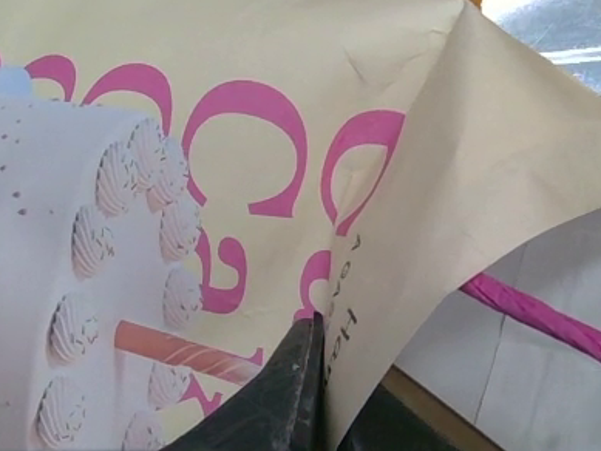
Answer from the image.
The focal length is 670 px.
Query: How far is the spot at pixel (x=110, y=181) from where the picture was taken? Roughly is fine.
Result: 0.17 m, roughly.
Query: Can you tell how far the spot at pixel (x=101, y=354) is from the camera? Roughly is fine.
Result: 0.16 m.
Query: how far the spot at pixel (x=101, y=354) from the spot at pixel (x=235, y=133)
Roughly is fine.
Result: 0.06 m
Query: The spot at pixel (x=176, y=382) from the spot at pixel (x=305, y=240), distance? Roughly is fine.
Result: Just about 0.05 m.
